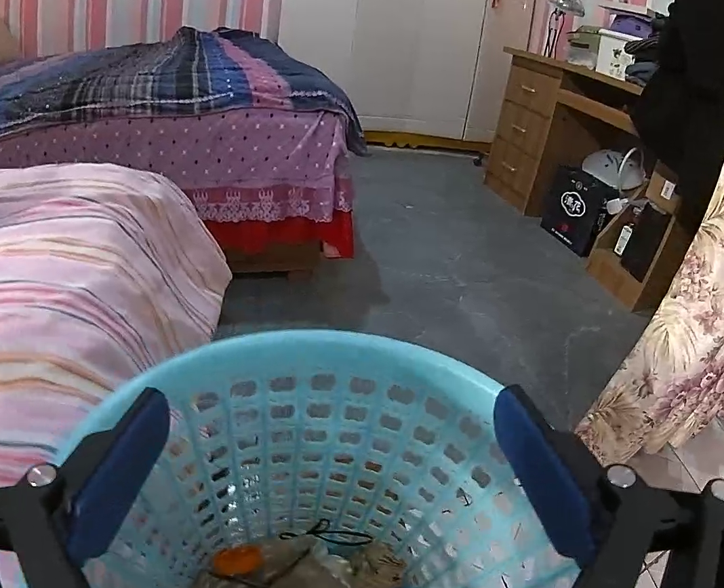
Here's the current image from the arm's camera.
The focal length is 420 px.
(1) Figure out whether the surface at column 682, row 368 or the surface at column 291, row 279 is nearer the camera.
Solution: the surface at column 682, row 368
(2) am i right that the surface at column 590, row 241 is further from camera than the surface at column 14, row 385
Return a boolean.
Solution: true
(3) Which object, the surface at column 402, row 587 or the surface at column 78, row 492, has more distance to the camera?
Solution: the surface at column 402, row 587
